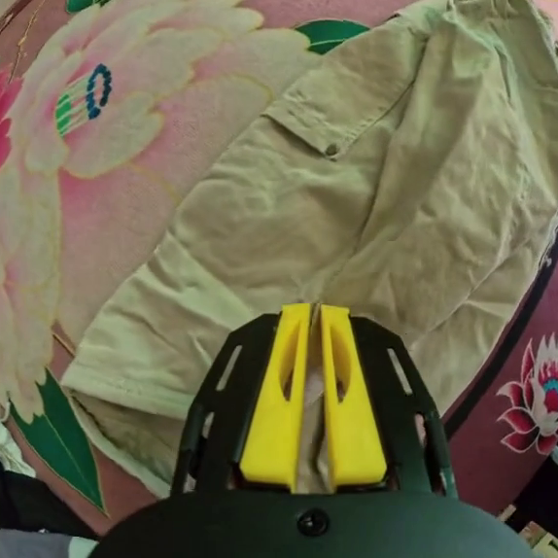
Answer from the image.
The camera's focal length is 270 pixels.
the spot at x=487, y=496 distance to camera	18.5 centimeters
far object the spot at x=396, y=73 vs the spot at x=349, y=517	the spot at x=396, y=73
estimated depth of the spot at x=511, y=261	16.7 centimeters
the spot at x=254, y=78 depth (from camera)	23.4 centimeters
